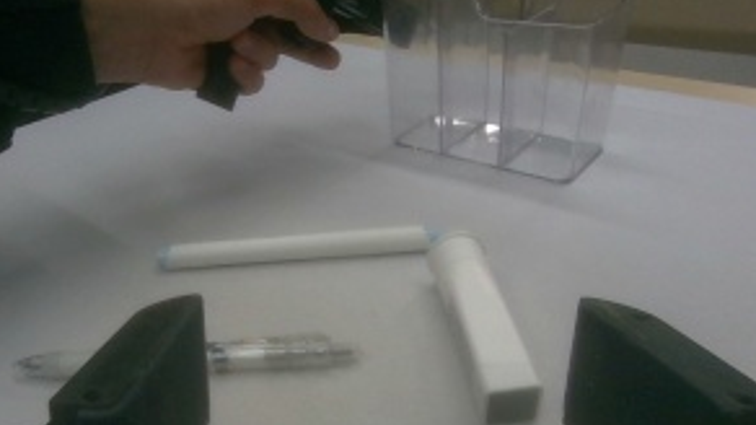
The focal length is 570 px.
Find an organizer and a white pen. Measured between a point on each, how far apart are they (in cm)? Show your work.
Organizer: at (503, 47), depth ~ 30.0 cm
White pen: at (301, 351), depth ~ 24.0 cm
Difference in the image plane ~ 18.7 cm
Depth difference = 30.0 - 24.0 = 6.0 cm
Straight-line distance = sqrt(difference in the image plane**2 + depth difference**2) = sqrt(18.7**2 + 6.0**2) = 19.6 cm
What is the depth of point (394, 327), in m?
0.246
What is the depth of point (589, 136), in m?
0.312
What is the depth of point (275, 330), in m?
0.253
